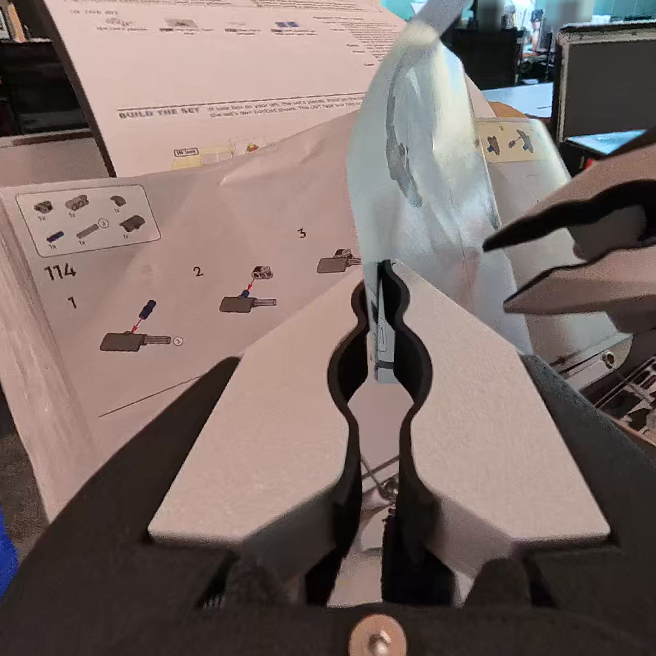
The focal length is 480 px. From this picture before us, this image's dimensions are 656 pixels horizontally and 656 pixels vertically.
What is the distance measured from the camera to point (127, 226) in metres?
0.245

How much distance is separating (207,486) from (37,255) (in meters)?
0.192

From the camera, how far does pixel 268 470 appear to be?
0.074 meters

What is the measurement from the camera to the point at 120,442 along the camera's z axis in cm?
22.2

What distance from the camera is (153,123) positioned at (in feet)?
0.915

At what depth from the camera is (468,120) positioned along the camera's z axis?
165 mm

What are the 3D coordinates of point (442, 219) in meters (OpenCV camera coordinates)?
(0.040, -0.038, 0.160)

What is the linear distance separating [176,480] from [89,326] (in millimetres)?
178

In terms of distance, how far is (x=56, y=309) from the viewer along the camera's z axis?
0.225 meters

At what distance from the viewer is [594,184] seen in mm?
202

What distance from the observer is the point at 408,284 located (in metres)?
0.116

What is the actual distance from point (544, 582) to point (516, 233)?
7.37 inches

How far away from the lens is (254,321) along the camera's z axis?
10.03 inches

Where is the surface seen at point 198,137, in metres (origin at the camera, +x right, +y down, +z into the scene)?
(-0.072, -0.111, 0.283)

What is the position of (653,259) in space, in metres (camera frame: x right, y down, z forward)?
(0.129, -0.028, 0.174)
